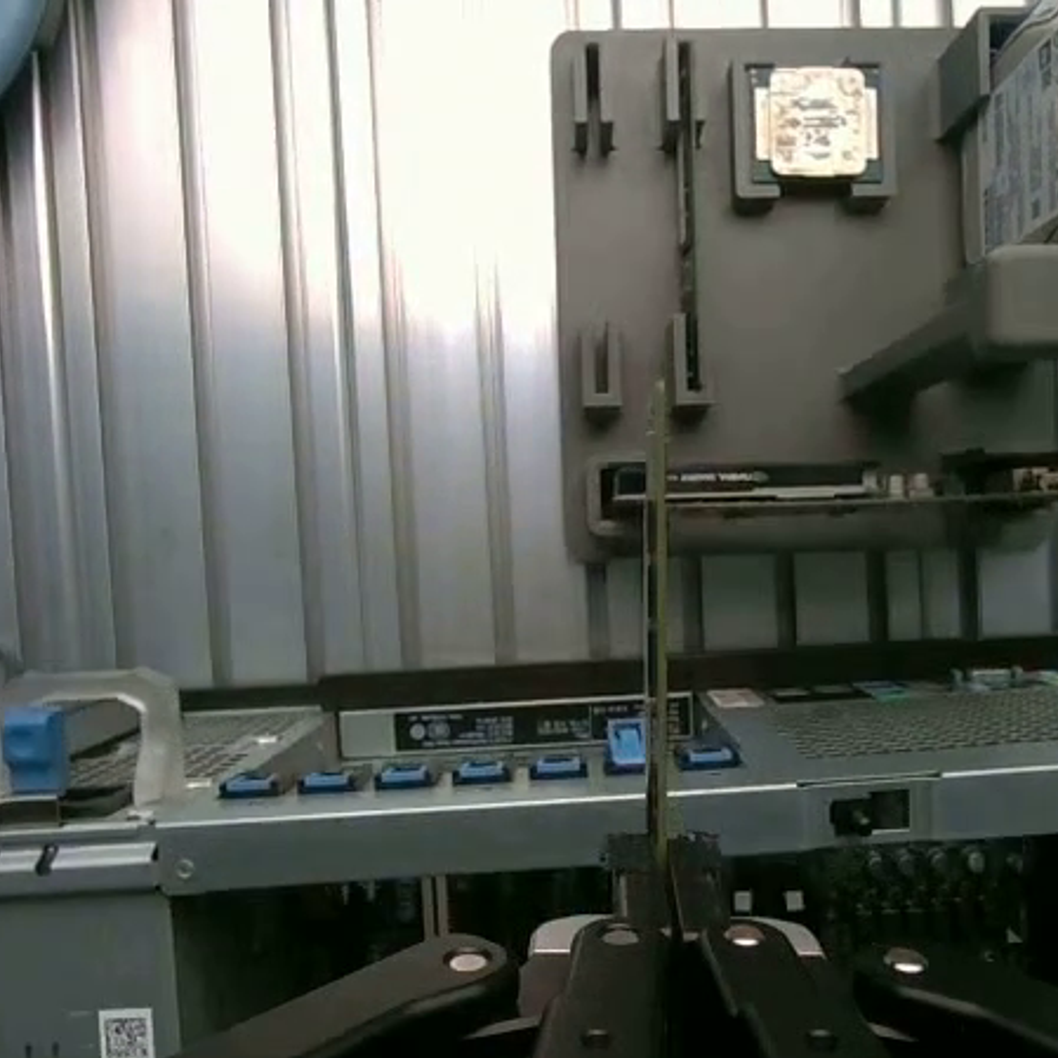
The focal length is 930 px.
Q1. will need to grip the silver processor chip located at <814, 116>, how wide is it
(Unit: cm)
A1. about 5.0 cm

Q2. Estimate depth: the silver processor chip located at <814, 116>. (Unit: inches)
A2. about 14.5 in

